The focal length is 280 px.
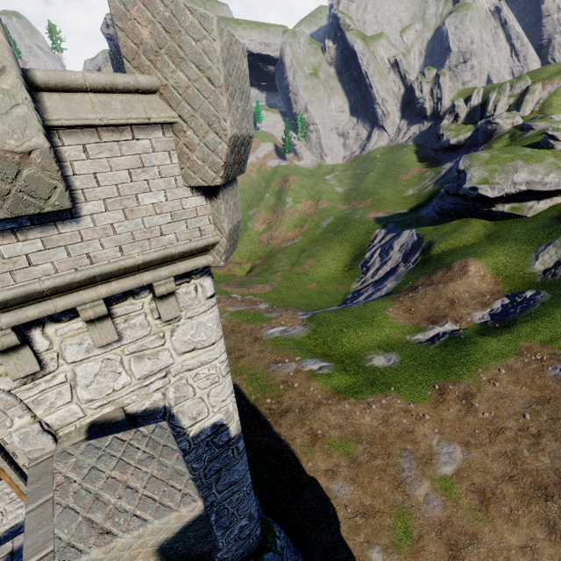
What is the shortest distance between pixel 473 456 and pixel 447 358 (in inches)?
268

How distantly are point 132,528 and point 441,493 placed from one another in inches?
644

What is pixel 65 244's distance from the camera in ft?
11.0

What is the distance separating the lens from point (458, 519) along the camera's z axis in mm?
12750

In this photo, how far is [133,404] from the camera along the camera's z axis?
5188 millimetres

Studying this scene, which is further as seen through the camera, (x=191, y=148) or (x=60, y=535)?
(x=191, y=148)

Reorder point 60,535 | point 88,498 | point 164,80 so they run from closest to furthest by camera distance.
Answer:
point 60,535
point 88,498
point 164,80

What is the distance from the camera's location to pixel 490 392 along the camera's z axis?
56.6 feet

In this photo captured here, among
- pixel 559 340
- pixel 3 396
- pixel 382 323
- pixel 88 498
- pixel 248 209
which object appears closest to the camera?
pixel 88 498

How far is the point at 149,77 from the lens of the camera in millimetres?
3340

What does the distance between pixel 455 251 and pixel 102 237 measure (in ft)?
119

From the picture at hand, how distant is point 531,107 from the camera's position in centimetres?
5175

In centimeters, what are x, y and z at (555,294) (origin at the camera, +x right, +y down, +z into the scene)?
(2169, 114, 2214)

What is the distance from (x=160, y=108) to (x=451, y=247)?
120 ft

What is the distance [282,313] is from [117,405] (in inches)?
1094

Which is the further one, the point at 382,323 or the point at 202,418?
the point at 382,323

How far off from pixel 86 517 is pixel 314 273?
43981 millimetres

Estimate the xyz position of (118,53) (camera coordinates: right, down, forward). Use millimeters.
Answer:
(-2950, -4134, 5117)

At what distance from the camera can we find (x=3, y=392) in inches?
153

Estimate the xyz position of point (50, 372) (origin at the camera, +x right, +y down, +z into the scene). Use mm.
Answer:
(-3425, 1377, 4176)

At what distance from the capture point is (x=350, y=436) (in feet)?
53.9

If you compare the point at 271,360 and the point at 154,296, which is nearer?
the point at 154,296

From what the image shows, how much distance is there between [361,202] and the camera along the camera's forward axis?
61156 mm
